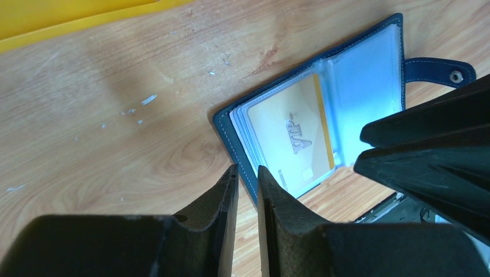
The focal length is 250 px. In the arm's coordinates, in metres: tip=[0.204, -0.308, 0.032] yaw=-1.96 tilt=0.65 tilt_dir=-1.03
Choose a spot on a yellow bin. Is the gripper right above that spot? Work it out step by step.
Yellow bin: pixel (36, 20)
Spot straight below the gripper: (233, 156)
Offset right in the picture: about -0.087 m
Offset up in the picture: about 0.079 m
Picture right, in the arm's axes = (cos(yaw), sin(yaw)) = (cos(-1.96), sin(-1.96)) = (-0.379, -0.925)
Picture up, in the arm's axes = (-sin(yaw), cos(yaw)) = (0.925, -0.379)
Move = offset right * picture right + offset up * picture up = -0.087 * (-0.379, -0.925) + 0.079 * (0.925, -0.379) = (0.106, 0.051) m
Target = tip + move = (0.204, -0.308) + (0.106, 0.051) = (0.310, -0.257) m
Length of the move = sqrt(0.106^2 + 0.051^2) = 0.118 m
Lined up (within 0.02 m)? 0.118 >= 0.02, so no
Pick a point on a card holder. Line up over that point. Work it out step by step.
Card holder: pixel (344, 89)
Spot straight below the gripper: (233, 156)
Offset right in the picture: about 0.086 m
Offset up in the picture: about 0.041 m
Picture right, in the arm's axes = (cos(yaw), sin(yaw)) = (cos(-1.96), sin(-1.96)) = (-0.379, -0.925)
Picture up, in the arm's axes = (-sin(yaw), cos(yaw)) = (0.925, -0.379)
Move = offset right * picture right + offset up * picture up = 0.086 * (-0.379, -0.925) + 0.041 * (0.925, -0.379) = (0.005, -0.095) m
Target = tip + move = (0.204, -0.308) + (0.005, -0.095) = (0.209, -0.403) m
Length of the move = sqrt(0.005^2 + (-0.095)^2) = 0.095 m
Lined up to begin with (within 0.02 m)? 0.095 >= 0.02, so no
